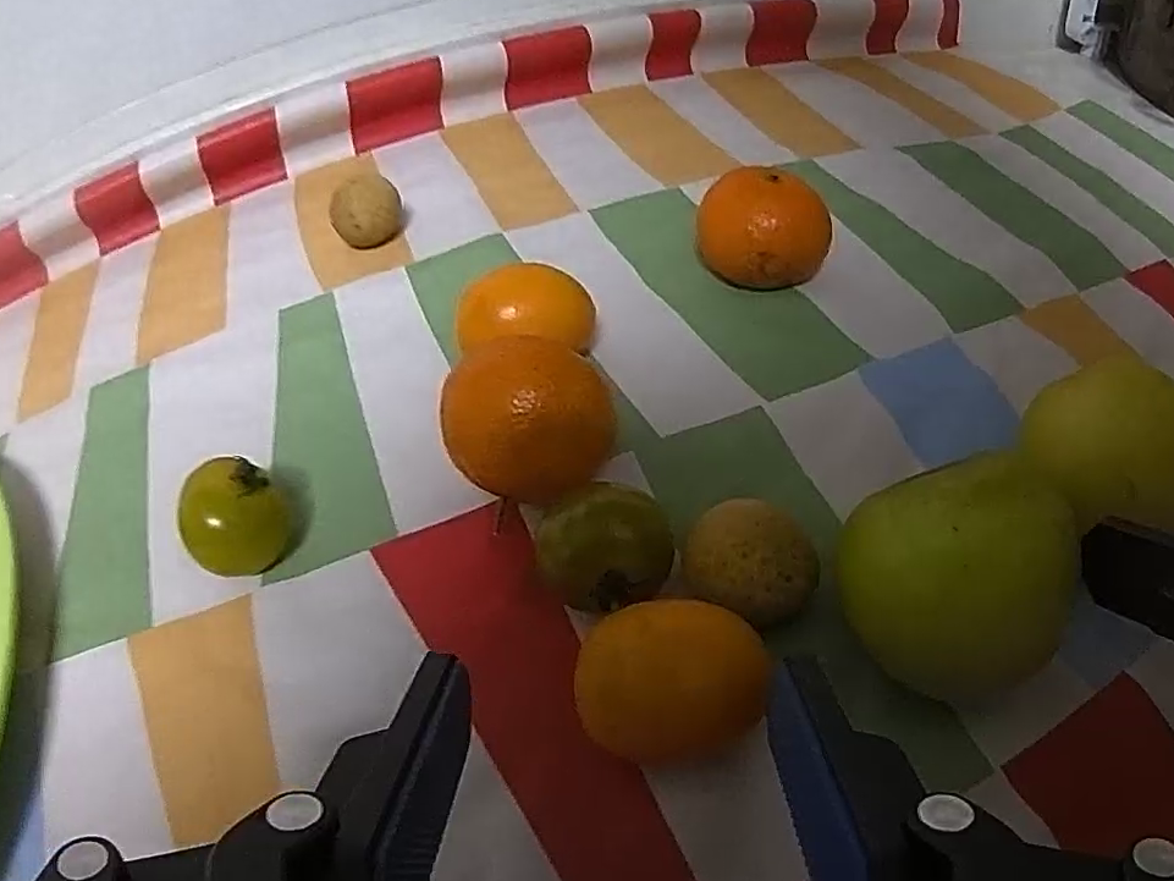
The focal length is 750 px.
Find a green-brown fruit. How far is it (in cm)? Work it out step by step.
Position in the image: (605, 543)
Endpoints: (538, 569), (670, 523)
Size in the image = √((670 − 538)² + (569 − 523)²) = 140 px
Actual size ≈ 2.8 cm
Depth = focal length × actual size ÷ size in the image = 750 × 2.8 ÷ 140 = 15.0 cm
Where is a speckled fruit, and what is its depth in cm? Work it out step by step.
Position in the image: (749, 561)
Endpoints: (683, 530), (816, 588)
Size in the image = √((816 − 683)² + (588 − 530)²) = 145 px
Actual size ≈ 2.9 cm
Depth = focal length × actual size ÷ size in the image = 750 × 2.9 ÷ 145 = 15.0 cm
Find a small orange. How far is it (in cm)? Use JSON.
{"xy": [670, 678], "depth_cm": 12.3}
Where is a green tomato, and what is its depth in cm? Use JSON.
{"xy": [232, 515], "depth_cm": 15.8}
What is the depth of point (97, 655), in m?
0.155
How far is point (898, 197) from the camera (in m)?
0.269
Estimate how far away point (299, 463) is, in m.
0.194
